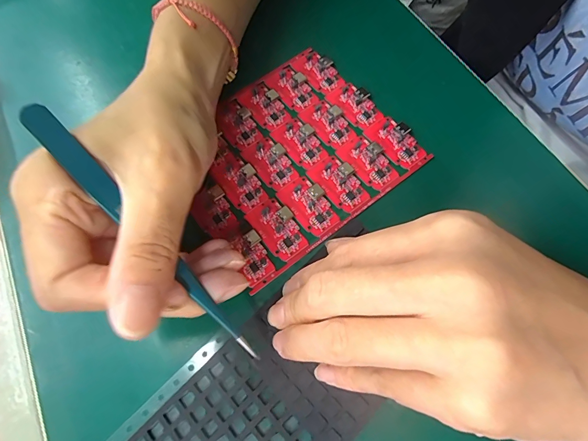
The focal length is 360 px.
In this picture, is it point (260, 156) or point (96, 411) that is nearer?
point (96, 411)

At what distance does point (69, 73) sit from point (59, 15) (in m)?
0.066

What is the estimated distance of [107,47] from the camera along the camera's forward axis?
262mm

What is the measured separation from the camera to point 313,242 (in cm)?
19.4

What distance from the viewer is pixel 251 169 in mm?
211

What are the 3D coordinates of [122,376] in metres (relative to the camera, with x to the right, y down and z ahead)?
(-0.083, 0.076, 0.173)

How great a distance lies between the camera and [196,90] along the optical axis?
16.9cm

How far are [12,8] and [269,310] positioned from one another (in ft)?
1.044

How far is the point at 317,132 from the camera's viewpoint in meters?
0.221

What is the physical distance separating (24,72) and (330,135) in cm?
22.9

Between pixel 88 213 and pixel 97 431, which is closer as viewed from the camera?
pixel 88 213

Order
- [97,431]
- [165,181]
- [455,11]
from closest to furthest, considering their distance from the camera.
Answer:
[165,181]
[97,431]
[455,11]

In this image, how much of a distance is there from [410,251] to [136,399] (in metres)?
0.142

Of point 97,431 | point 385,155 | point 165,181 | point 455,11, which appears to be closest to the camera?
point 165,181

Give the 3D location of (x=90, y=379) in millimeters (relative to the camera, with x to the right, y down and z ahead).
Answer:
(-98, 77, 173)

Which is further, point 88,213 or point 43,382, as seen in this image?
point 43,382

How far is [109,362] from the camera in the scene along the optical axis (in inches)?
6.90

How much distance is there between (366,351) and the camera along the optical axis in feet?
0.392

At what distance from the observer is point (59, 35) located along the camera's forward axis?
26.7 cm

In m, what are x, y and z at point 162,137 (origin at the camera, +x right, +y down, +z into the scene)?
(-0.051, -0.032, 0.138)

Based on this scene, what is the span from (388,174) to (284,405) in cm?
13.3

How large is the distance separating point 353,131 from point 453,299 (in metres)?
0.138

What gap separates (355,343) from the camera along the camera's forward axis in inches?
4.80
